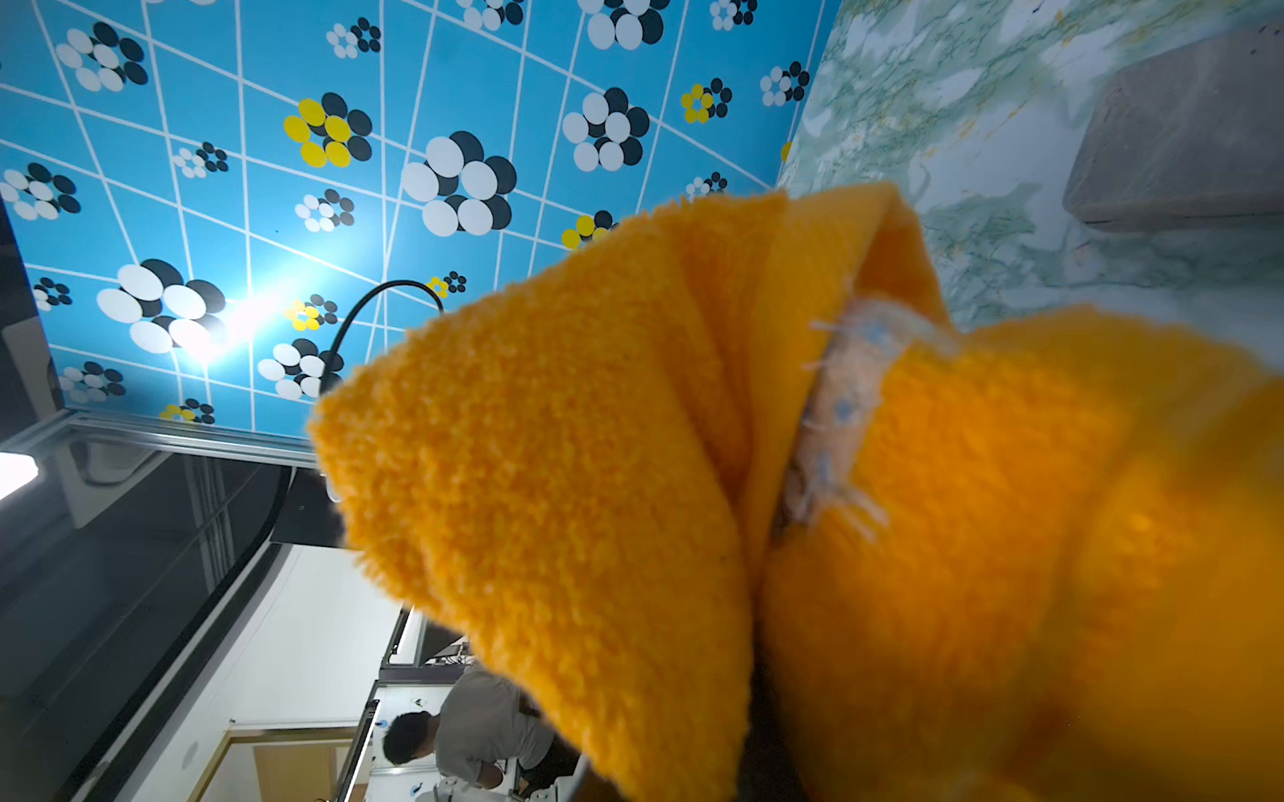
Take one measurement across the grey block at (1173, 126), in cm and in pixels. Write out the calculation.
Actual span ≈ 8.1 cm
Endpoints: (1173, 50), (1173, 227)
Span in pixels = 227 - 50 = 177 px
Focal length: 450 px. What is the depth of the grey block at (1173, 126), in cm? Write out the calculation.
Depth = focal length * actual span / span in pixels = 450 * 8.1 / 177 = 20.6 cm
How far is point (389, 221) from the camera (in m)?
0.653
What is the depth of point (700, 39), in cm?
61.3
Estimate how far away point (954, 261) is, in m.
0.328
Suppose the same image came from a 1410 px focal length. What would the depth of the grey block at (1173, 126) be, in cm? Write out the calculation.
Depth = focal length * actual span / span in pixels = 1410 * 8.1 / 177 = 64.5 cm
